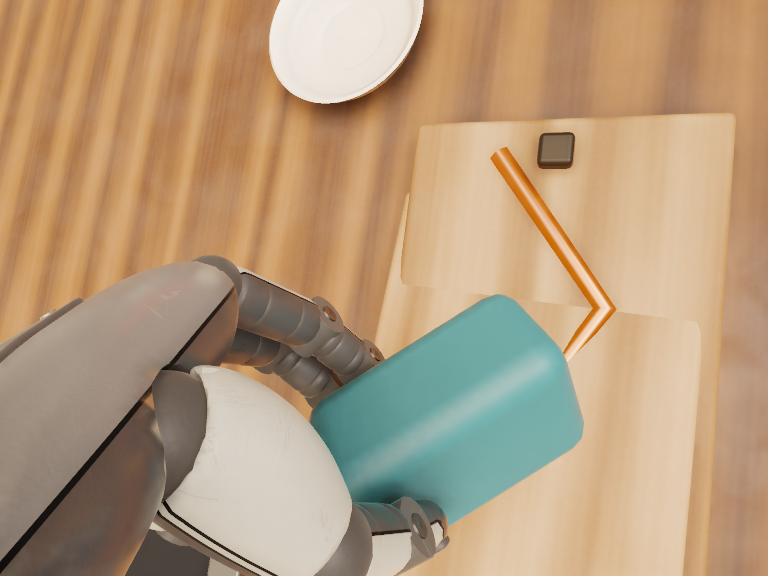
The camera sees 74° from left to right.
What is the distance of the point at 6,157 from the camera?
470 millimetres

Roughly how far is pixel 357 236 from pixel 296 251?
0.045 meters

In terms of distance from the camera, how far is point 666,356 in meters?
0.233

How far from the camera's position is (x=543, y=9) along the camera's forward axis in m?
0.302

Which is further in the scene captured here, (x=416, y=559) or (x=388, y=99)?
(x=388, y=99)

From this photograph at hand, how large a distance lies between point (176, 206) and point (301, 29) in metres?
0.158

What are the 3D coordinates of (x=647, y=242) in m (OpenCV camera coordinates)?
(0.127, -0.022, 0.245)

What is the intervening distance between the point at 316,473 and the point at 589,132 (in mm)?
241

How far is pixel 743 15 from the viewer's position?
26.2 centimetres

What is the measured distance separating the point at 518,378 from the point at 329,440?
2.00 inches

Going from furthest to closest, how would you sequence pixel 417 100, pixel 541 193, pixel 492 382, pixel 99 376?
pixel 417 100, pixel 541 193, pixel 492 382, pixel 99 376

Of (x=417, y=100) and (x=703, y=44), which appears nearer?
(x=703, y=44)

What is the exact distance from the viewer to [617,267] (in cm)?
24.8

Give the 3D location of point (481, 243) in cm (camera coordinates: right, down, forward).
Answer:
(5.3, -2.4, 27.4)

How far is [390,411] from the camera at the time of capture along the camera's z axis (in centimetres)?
12.9

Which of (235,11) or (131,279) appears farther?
(235,11)

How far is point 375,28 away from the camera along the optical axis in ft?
1.098

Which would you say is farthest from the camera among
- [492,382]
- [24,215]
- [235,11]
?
[24,215]

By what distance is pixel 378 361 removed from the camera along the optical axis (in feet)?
0.516

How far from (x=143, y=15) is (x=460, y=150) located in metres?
0.323

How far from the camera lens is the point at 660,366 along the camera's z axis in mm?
233

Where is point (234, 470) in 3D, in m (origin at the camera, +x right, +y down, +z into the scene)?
(-0.021, 0.026, 0.072)
